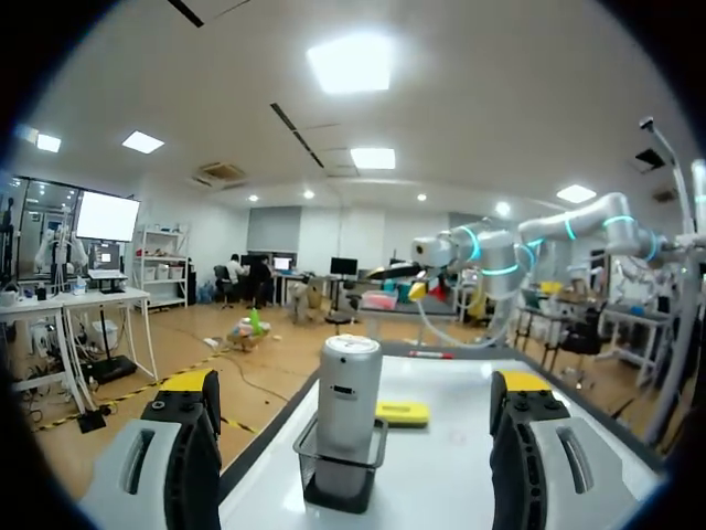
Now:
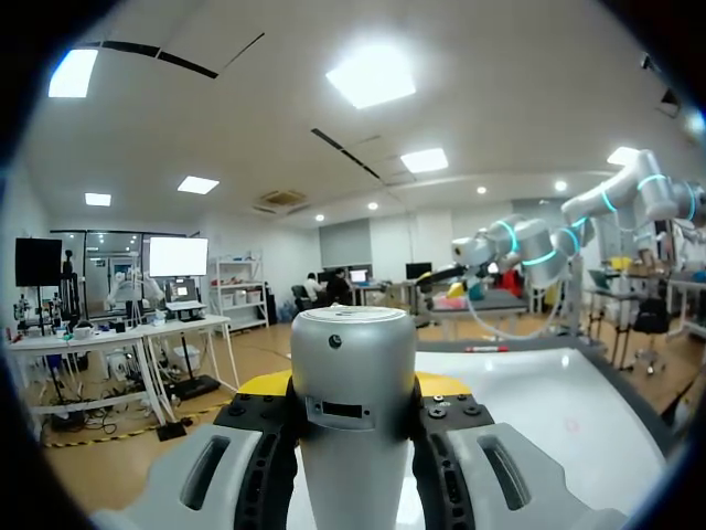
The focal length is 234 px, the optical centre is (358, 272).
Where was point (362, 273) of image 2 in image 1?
[286, 261]
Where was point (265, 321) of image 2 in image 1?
[184, 300]
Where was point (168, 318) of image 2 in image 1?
[89, 287]
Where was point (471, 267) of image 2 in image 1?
[432, 268]
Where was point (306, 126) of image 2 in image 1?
[267, 99]
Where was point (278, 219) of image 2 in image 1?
[212, 193]
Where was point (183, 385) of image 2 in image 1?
[101, 367]
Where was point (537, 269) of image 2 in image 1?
[497, 281]
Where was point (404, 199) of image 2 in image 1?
[342, 193]
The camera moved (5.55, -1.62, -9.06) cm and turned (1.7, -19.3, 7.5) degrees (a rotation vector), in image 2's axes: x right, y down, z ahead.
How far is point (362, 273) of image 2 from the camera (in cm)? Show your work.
Same point in image 1: (286, 261)
Lens distortion: small
Corrected for the turn = (286, 261) rotated by (-1.7, 19.3, -7.5) degrees = (366, 272)
Parallax in x = 366 − 362 = 4 px, too small to triangulate
Depth ≈ 576.4 cm
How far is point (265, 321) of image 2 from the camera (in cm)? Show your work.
Same point in image 1: (184, 300)
Lens distortion: too large to triangulate
Depth ≈ 480.7 cm
